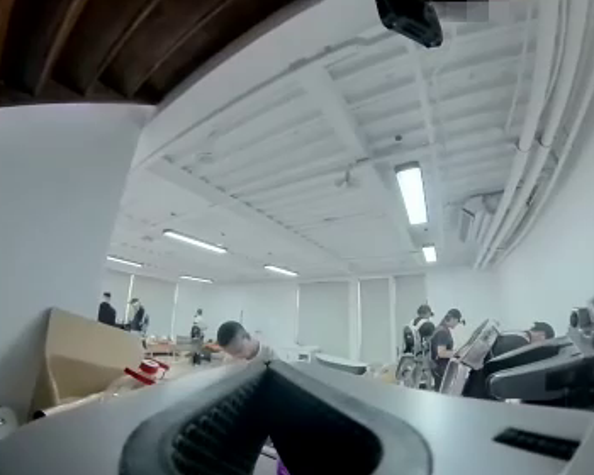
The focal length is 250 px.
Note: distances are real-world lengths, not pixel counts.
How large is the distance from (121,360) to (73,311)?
1.162 ft

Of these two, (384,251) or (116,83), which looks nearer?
(116,83)

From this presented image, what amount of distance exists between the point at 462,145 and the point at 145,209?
3.692 m

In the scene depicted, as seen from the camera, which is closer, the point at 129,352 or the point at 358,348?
the point at 129,352

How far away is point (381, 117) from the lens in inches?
69.80

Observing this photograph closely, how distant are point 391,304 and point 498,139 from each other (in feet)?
12.830

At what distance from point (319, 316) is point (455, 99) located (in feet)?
15.207

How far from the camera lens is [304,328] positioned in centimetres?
535.4

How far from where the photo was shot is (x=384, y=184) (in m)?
2.246

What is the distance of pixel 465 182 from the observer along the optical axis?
249.7 centimetres

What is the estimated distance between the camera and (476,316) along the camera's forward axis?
4.196 metres

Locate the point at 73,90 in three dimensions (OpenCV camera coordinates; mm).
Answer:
(-1146, -785, 937)

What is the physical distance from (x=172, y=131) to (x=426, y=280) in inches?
198.27

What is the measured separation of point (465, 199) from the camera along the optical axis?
2.822 m

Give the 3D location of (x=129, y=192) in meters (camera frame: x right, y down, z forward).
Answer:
(-1.971, -0.542, 2.642)

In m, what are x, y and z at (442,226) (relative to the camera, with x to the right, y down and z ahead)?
(1.974, -0.147, 3.309)

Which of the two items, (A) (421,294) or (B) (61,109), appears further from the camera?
(A) (421,294)

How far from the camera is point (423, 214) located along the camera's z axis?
97.51 inches

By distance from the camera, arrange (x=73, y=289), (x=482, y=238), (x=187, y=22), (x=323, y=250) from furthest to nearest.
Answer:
(x=323, y=250) > (x=482, y=238) > (x=73, y=289) > (x=187, y=22)

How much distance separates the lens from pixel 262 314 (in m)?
5.356

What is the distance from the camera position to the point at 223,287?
5318mm

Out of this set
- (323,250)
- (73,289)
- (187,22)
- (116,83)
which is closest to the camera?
(187,22)

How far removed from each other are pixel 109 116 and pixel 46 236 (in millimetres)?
798
